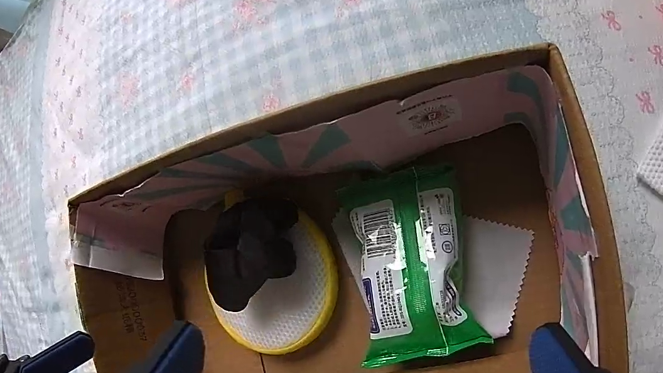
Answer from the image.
To place the green wipes pack at the open cardboard box at (x=595, y=228), the robot would have to move it horizontally to the right in the image.
toward the black cloth at (x=255, y=253), the camera-relative depth direction for the open cardboard box at (x=595, y=228): farther
The green wipes pack lies, in relation to the black cloth at (x=255, y=253), on the right side of it in the image.
the green wipes pack is the destination; in depth from the camera, the open cardboard box at (x=595, y=228) goes farther
